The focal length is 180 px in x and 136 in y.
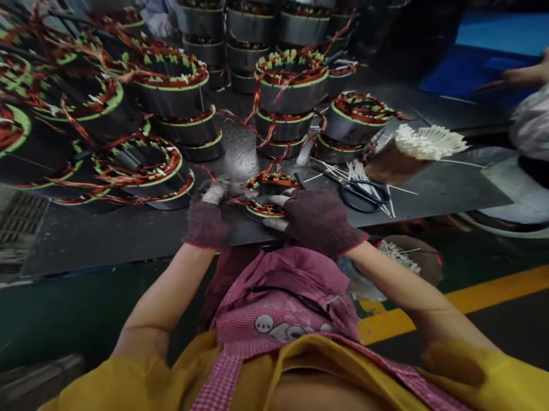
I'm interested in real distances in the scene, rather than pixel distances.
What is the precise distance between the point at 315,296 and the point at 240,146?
0.529 meters

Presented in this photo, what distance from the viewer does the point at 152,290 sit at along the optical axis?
0.808ft

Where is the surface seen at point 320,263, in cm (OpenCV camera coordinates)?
(12.4, 21.3, 51.6)

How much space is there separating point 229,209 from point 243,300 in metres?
0.327

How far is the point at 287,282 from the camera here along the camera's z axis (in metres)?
0.469

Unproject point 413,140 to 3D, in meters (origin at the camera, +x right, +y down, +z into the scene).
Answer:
(0.235, -0.149, 0.330)

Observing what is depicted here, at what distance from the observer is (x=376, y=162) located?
41.8 cm

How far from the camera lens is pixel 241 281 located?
467 mm

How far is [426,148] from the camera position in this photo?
0.326 meters

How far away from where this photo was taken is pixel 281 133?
35.2cm

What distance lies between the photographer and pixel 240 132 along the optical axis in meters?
0.492

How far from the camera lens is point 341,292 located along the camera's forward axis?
49.7 centimetres

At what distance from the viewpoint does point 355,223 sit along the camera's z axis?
39.1 cm

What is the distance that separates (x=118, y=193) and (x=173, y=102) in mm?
232

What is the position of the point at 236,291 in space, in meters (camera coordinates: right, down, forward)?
(-0.098, 0.283, 0.441)
